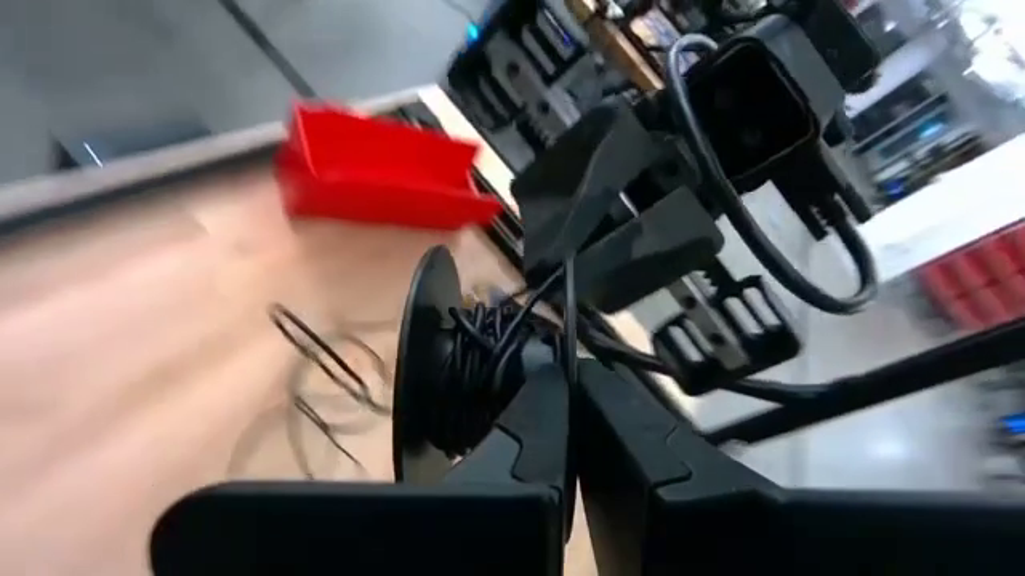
Camera-to-red plastic bin at x=343, y=154 range? No need to be exact. Don't use digits.

Sixty-five centimetres.

Let's figure out how wide the red plastic bin at x=343, y=154 is. No need to be exact. Don't use digits.

Thirteen centimetres.

The red plastic bin at x=343, y=154 length? No need to be exact. Don't use digits.

Twenty-eight centimetres.

